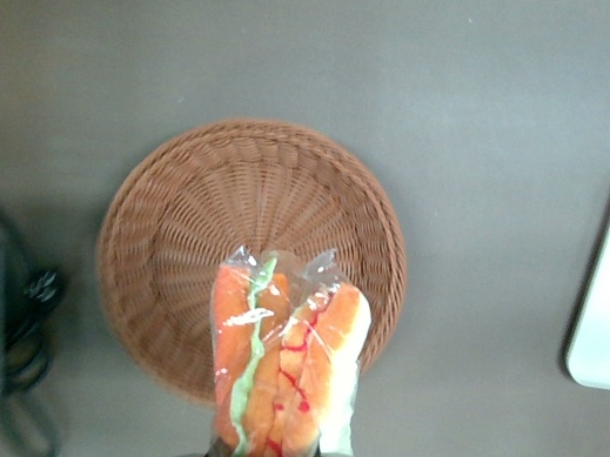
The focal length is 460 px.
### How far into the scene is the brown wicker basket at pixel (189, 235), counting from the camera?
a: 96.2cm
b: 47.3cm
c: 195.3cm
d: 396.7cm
b

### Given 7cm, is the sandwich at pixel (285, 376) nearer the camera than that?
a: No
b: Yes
a

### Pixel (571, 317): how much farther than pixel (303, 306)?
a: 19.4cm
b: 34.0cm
b

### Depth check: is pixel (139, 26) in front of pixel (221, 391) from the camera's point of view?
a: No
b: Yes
a

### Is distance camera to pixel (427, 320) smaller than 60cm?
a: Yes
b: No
a

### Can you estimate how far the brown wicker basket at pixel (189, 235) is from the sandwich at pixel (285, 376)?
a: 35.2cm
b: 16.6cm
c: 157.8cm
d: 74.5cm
a

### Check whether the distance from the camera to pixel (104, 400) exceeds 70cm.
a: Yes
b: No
b

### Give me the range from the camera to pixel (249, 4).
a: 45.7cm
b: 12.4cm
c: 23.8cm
a

